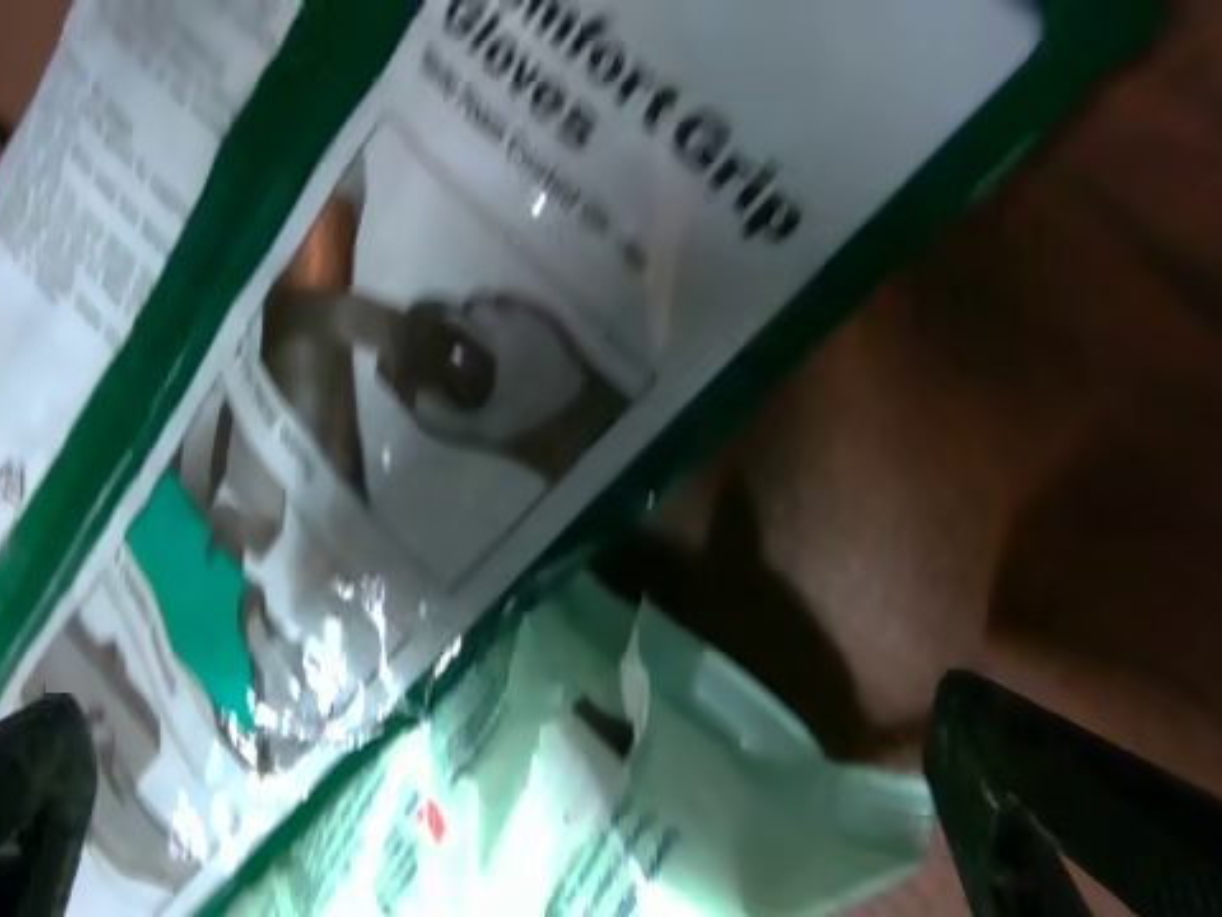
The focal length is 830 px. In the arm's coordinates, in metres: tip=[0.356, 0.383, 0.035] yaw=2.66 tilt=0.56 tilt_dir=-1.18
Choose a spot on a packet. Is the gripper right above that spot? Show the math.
Packet: at (235, 492)
Spot straight below the gripper: (539, 712)
Gap right in the picture ≈ -0.050 m
Gap up in the picture ≈ 0.026 m
Picture right, in the arm's axes = (cos(yaw), sin(yaw)) = (cos(2.66), sin(2.66)) = (-0.886, 0.463)
Picture up, in the arm's axes = (-sin(yaw), cos(yaw)) = (-0.463, -0.886)
Move = gap right × picture right + gap up × picture up = -0.050 × (-0.886, 0.463) + 0.026 × (-0.463, -0.886) = (0.032, -0.046) m
New position = tip + move = (0.356, 0.383) + (0.032, -0.046) = (0.388, 0.337) m
Distance to move = √(0.032² + (-0.046)²) = 0.056 m
Lined up (within 0.02 m)? 0.056 ≥ 0.02, so no
